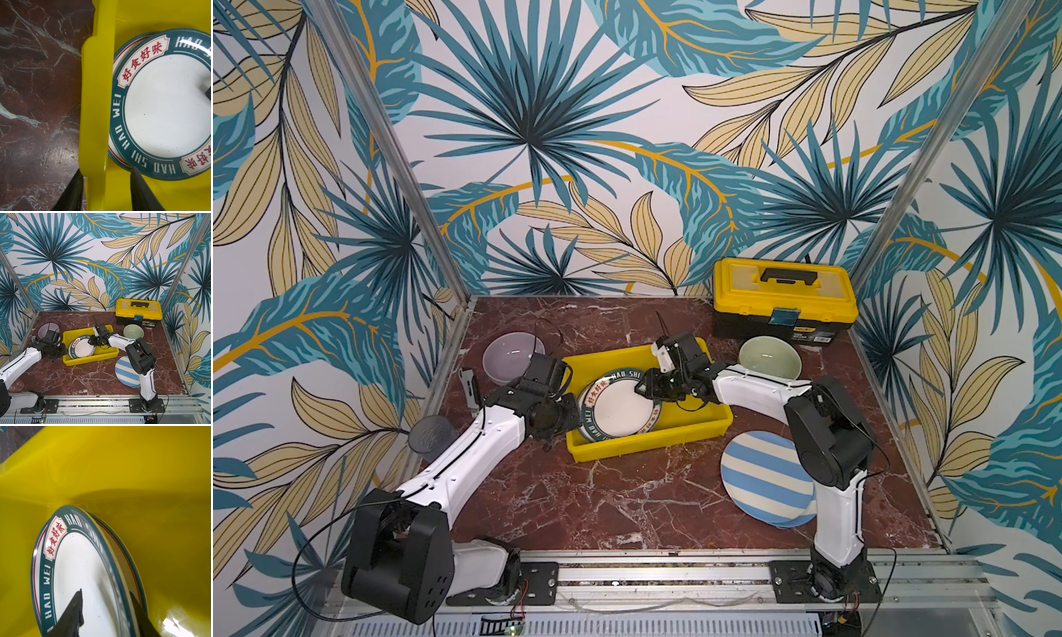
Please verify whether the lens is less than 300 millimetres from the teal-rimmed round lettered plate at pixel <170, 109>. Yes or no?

Yes.

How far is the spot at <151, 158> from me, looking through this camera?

Approximately 171 millimetres.

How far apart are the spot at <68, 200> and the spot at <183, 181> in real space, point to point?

Approximately 177 millimetres.

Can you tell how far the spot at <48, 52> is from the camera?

Approximately 152 millimetres.

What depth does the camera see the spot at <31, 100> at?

Approximately 154 millimetres.

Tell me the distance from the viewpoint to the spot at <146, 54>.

Approximately 157 millimetres.

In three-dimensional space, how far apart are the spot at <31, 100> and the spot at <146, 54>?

Approximately 160 millimetres.

